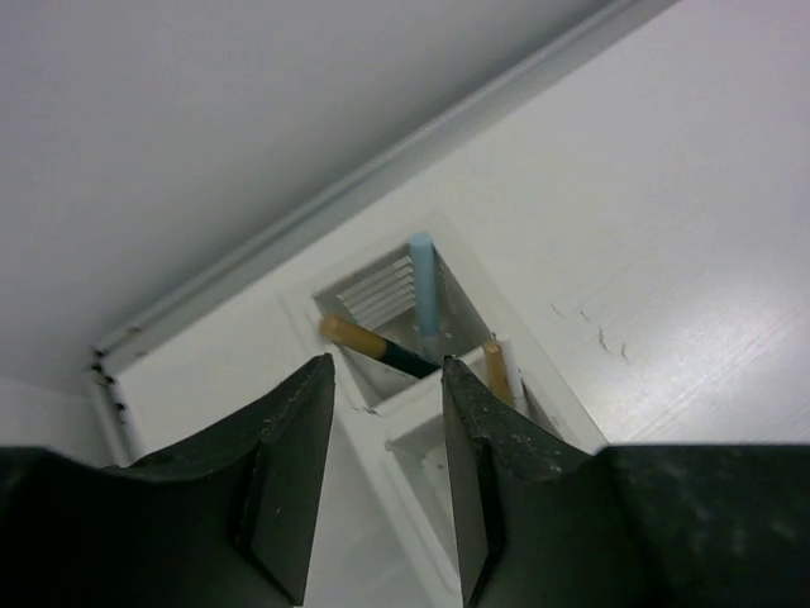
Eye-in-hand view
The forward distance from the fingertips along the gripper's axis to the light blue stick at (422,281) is 0.114 meters.
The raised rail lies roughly 0.350 meters from the fingertips.
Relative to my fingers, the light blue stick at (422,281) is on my right.
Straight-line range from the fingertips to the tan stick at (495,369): 0.098 meters.
